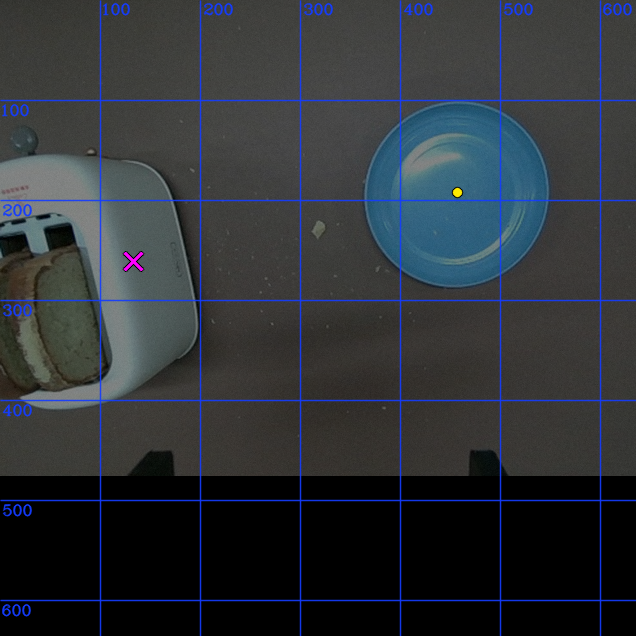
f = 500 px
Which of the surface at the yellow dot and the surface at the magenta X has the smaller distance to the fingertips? surface at the magenta X
